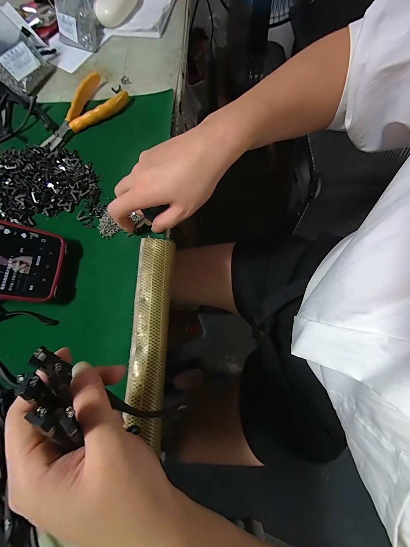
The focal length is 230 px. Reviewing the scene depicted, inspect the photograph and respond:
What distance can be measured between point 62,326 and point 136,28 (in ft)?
1.64

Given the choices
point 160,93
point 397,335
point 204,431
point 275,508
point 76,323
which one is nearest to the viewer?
point 397,335

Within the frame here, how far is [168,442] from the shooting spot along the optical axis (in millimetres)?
603

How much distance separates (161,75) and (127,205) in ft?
0.94

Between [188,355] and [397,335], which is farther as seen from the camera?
[188,355]

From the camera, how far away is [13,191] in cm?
30.2

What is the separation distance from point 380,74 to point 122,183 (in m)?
0.26

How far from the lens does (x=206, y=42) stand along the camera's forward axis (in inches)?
39.15

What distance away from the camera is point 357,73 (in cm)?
21.4

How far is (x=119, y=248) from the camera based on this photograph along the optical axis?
288 mm

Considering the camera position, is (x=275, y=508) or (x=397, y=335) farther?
(x=275, y=508)

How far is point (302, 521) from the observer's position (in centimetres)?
80.0

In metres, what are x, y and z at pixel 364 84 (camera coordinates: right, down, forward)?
(0.146, -0.172, 0.206)

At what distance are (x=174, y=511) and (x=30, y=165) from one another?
40.2cm

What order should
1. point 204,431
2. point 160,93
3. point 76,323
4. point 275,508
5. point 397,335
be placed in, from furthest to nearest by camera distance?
point 275,508
point 204,431
point 160,93
point 76,323
point 397,335

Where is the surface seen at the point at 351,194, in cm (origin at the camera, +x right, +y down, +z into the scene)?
(48.2, -26.1, 74.4)

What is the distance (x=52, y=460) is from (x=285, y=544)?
3.491 ft

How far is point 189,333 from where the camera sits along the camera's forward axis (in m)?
0.94

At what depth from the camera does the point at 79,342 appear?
255 mm

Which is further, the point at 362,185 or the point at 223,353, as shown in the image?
the point at 223,353

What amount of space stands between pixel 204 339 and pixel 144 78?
0.84 metres

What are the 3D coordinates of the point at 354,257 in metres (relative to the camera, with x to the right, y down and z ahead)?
(0.129, -0.014, 0.195)

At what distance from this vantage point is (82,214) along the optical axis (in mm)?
300
